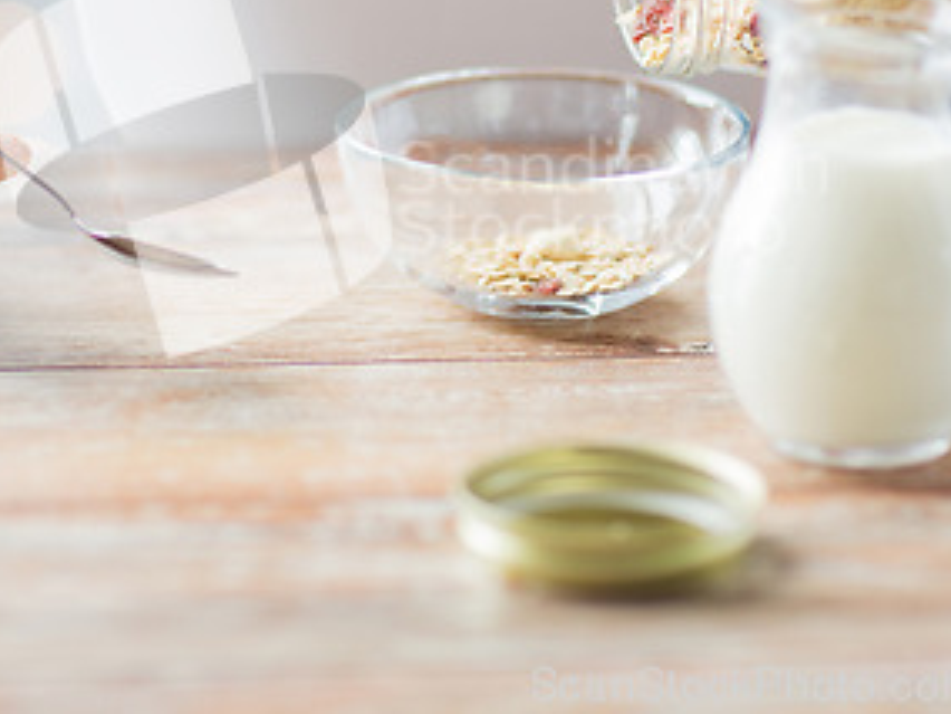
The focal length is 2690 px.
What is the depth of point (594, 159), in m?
1.019
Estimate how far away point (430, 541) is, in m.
0.756
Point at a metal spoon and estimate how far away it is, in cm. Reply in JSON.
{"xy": [108, 236], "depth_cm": 101.3}
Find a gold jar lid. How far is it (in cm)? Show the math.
Pixel: (611, 514)
Edge pixels: (457, 517), (761, 507)
Span in the image = sqrt((761 - 457)**2 + (517 - 507)**2) = 304 px
Actual span ~ 8.5 cm
Depth = focal length * actual span / span in the image = 2690 * 8.5 / 304 = 75.2 cm
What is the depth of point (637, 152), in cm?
102.7
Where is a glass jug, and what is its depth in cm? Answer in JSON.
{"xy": [879, 226], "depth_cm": 77.6}
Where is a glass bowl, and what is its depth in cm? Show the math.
Pixel: (544, 186)
Edge pixels: (349, 182), (731, 186)
Span in the image = sqrt((731 - 349)**2 + (186 - 182)**2) = 382 px
Actual span ~ 13.4 cm
Depth = focal length * actual span / span in the image = 2690 * 13.4 / 382 = 94.4 cm
